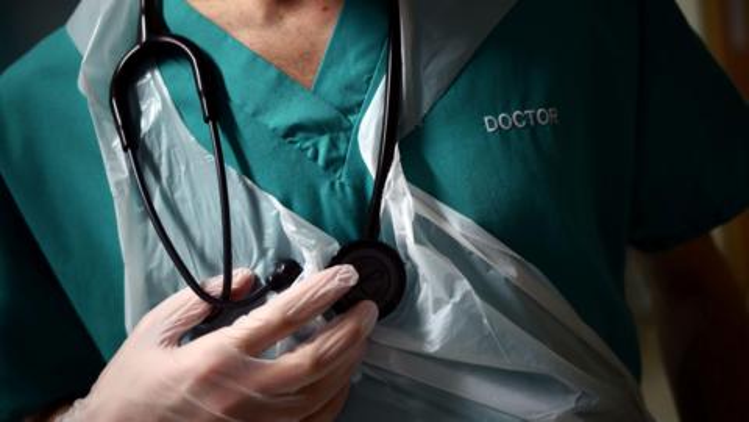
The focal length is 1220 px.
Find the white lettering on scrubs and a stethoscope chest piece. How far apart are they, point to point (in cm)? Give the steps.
White lettering on scrubs: pixel (521, 119), depth: about 75.0 cm
Stethoscope chest piece: pixel (372, 275), depth: about 72.5 cm
Difference across the image: about 13.2 cm
Depth difference = 75.0 - 72.5 = 2.5 cm
Total distance = sqrt(difference across the image^2 + depth difference^2) = sqrt(13.2^2 + 2.5^2) = 13.4 cm
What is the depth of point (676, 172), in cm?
82.8
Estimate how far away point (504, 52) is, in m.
0.757
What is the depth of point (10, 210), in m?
0.815
